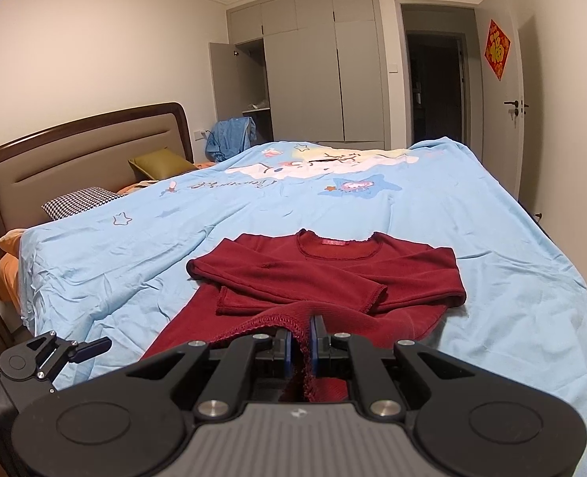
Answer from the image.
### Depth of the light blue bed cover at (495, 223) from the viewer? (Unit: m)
0.599 meters

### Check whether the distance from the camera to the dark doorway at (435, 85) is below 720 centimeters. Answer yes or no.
yes

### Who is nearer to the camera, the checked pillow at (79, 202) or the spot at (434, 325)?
the spot at (434, 325)

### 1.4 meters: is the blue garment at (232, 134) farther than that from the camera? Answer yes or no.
yes

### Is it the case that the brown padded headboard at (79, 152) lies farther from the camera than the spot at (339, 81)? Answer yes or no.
no

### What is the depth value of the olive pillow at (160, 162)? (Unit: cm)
196.8 centimeters

